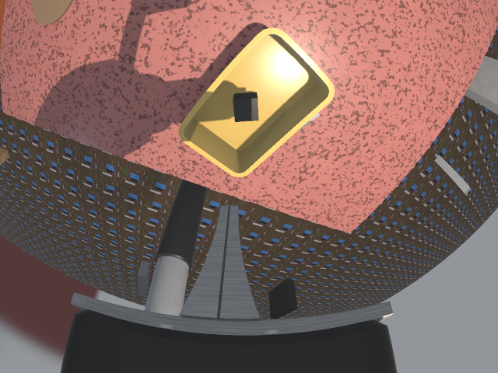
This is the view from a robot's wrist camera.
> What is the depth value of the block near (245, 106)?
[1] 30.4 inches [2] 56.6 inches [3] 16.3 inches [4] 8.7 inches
[4] 8.7 inches
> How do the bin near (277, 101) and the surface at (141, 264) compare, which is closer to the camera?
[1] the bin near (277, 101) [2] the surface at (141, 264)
[1] the bin near (277, 101)
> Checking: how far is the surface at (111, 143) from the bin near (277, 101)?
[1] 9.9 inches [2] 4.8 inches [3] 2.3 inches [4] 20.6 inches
[1] 9.9 inches
